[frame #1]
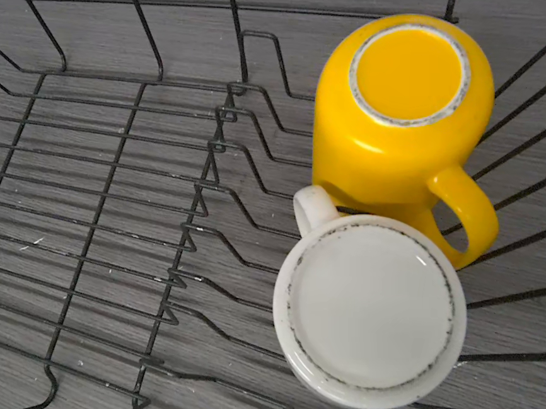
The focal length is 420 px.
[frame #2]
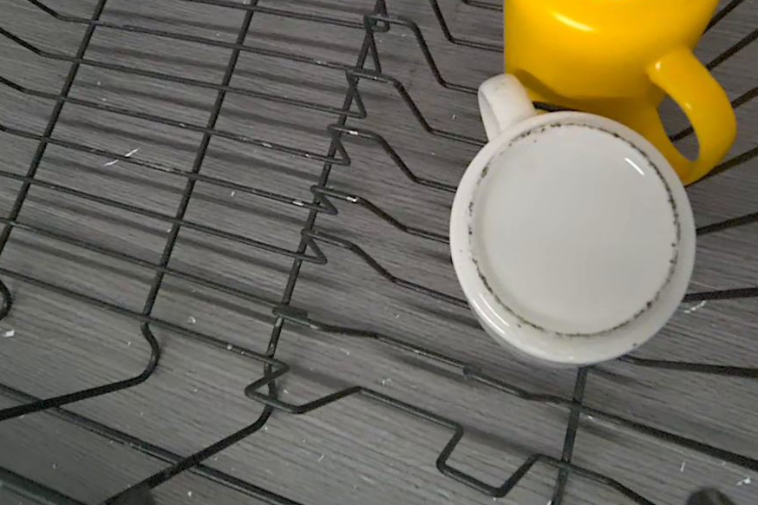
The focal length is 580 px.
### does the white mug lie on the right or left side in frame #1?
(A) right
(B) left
A

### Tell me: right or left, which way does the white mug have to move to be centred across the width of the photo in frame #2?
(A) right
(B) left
B

